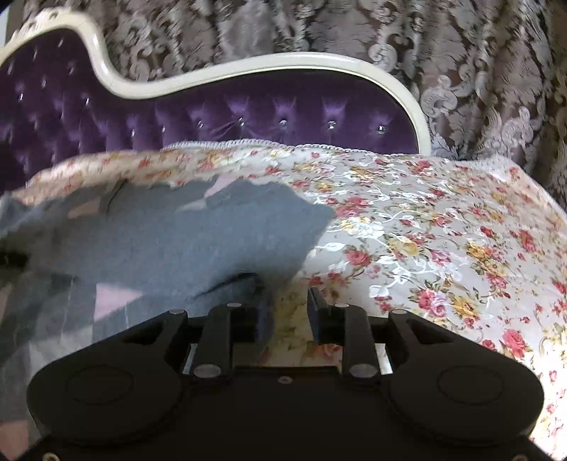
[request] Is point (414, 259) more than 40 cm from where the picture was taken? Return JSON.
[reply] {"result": false}
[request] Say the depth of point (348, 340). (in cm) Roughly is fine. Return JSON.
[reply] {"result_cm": 7}
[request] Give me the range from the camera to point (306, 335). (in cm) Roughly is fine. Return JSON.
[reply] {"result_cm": 16}
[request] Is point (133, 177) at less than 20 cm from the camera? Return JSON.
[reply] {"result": false}
